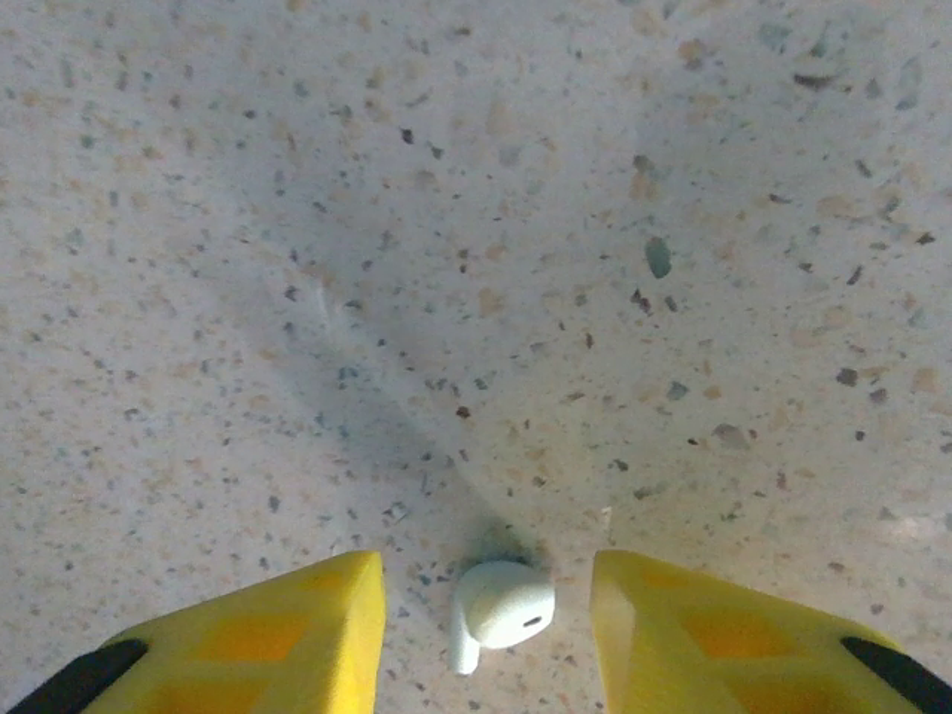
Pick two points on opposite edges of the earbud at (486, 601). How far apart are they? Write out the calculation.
Actual size ≈ 1.4 cm
Edge pixels: (469, 572), (512, 644)
Size in pixels = √((512 − 469)² + (644 − 572)²) = 84 px
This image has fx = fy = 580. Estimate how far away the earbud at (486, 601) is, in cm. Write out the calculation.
Depth = focal length × actual size ÷ size in pixels = 580 × 1.4 ÷ 84 = 9.7 cm
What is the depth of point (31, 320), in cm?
13.9
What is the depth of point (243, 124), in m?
0.099
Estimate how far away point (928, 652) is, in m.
0.085
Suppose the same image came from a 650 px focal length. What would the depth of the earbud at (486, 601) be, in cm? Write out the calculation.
Depth = focal length × actual size ÷ size in pixels = 650 × 1.4 ÷ 84 = 10.8 cm
